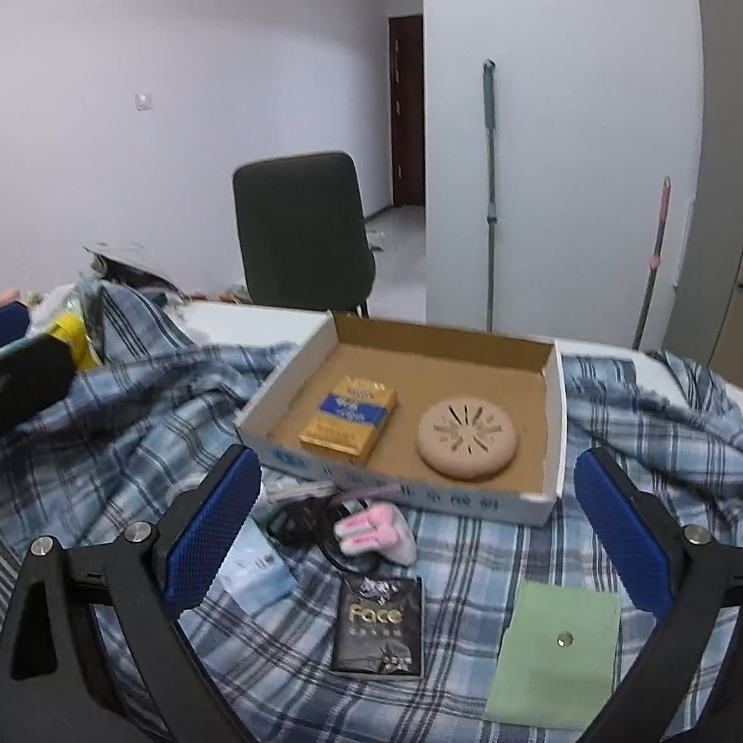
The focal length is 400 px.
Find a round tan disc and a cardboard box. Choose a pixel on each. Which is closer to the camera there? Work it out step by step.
Round tan disc: at (464, 437), depth ~ 30.3 cm
Cardboard box: at (432, 364), depth ~ 40.6 cm
Comparison: 30.3 < 40.6
Answer: round tan disc
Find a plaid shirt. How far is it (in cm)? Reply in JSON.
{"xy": [146, 423], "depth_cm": 29.7}
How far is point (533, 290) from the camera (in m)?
1.408
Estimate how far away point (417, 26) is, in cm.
303.9
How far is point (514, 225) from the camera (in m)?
1.313
